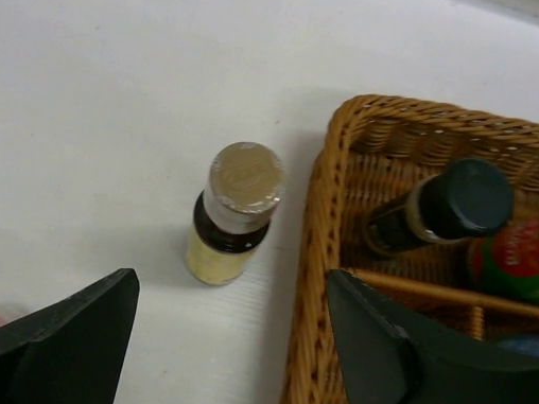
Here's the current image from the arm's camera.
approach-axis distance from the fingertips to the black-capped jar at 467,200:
0.059 m
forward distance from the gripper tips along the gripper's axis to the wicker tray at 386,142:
0.163 m
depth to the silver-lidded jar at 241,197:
0.146 m
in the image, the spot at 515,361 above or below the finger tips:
below
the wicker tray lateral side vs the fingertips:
right
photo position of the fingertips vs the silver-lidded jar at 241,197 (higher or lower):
lower
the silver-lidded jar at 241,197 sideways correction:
0.004 m to the right
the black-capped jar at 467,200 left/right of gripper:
right
